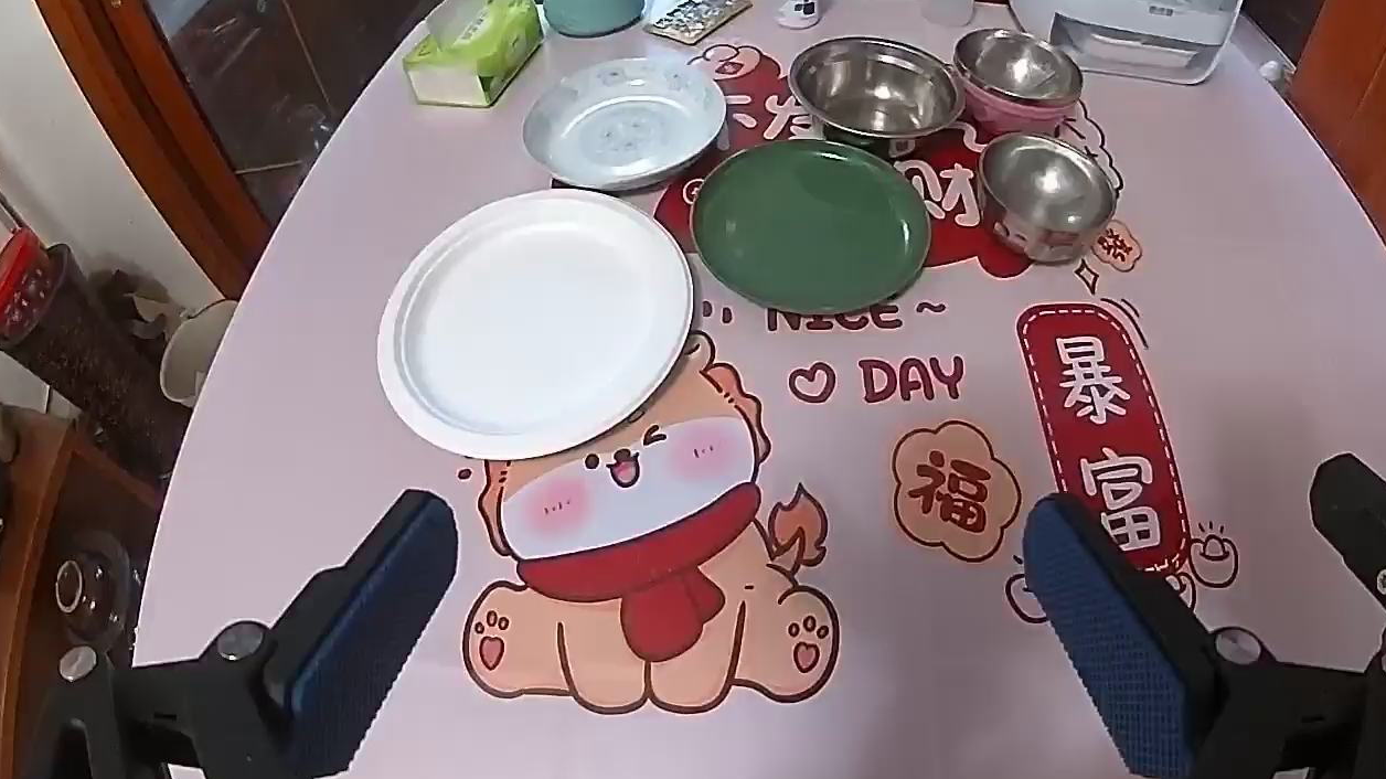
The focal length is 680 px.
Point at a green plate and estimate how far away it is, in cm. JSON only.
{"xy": [807, 227], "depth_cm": 50.7}
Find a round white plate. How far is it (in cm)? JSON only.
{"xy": [544, 317], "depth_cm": 46.8}
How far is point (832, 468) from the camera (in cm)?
39.5
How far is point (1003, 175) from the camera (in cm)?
48.3
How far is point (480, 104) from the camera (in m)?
0.63
